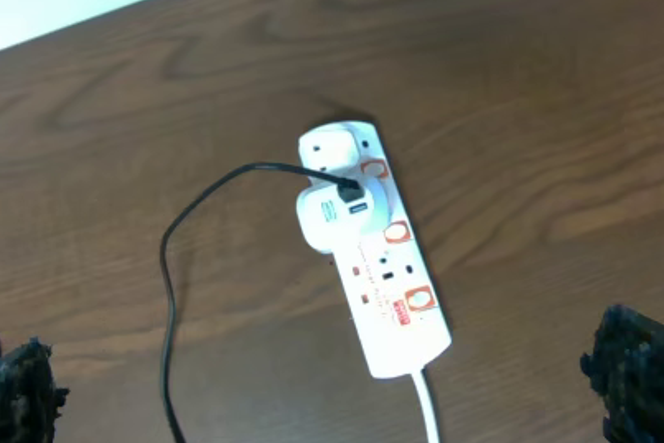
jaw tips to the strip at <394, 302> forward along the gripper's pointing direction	26.2 cm
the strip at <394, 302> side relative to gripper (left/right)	right
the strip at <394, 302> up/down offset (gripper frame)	down by 18.6 cm
